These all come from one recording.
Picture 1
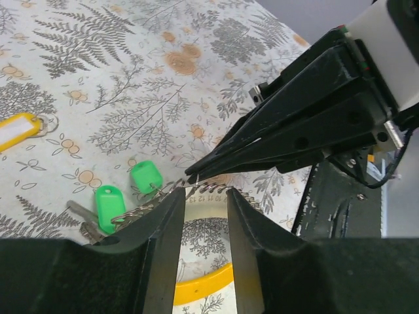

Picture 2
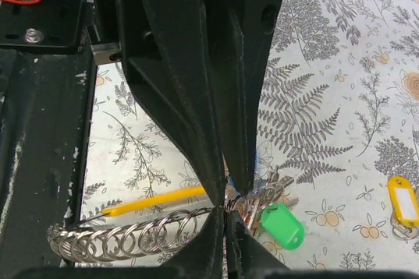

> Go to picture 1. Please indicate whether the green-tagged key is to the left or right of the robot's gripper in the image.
left
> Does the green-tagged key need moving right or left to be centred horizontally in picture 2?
left
